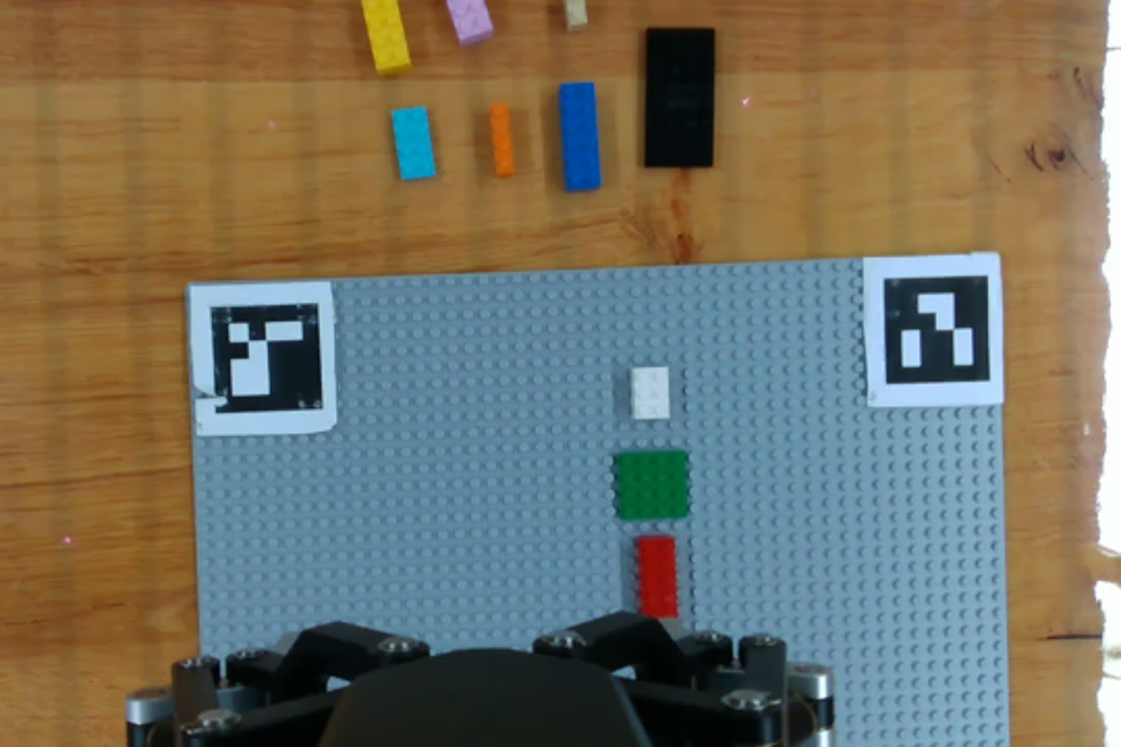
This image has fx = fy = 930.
Q: Moving the grey baseplate horizontally to reach the white block at pixel <648, 376>: right or left?
A: Right
Q: Moving the square green block at pixel <648, 469> toward the grey baseplate: is that a move to the left or to the right in this view?
A: Left
Q: Is the square green block at pixel <648, 469> too big across to fit between gripper fingers set to 5 centimeters?
A: No
Q: Starting at the grey baseplate in the picture, would you move down or up to reach the white block at pixel <648, 376>?
A: Up
